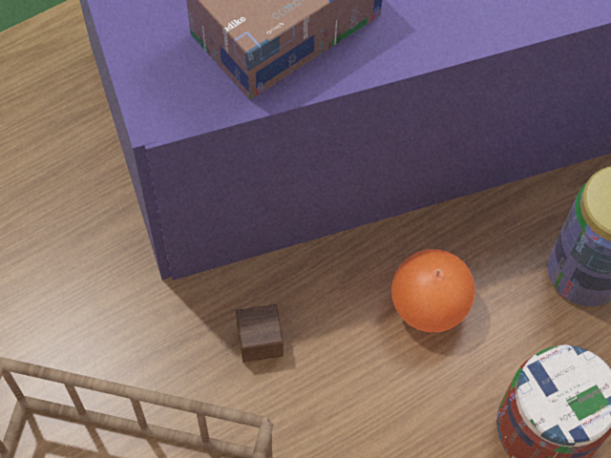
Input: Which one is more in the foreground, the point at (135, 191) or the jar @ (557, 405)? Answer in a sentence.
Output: Weighing the point at (135, 191) against the jar @ (557, 405) for camera distance, the nearer is the jar @ (557, 405).
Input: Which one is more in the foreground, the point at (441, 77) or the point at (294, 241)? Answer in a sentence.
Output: Weighing the point at (441, 77) against the point at (294, 241) for camera distance, the nearer is the point at (441, 77).
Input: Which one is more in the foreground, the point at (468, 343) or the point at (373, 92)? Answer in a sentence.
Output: Weighing the point at (468, 343) against the point at (373, 92) for camera distance, the nearer is the point at (373, 92).
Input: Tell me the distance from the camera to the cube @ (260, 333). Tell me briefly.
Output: The cube @ (260, 333) appears at a camera distance of 104.3 cm.
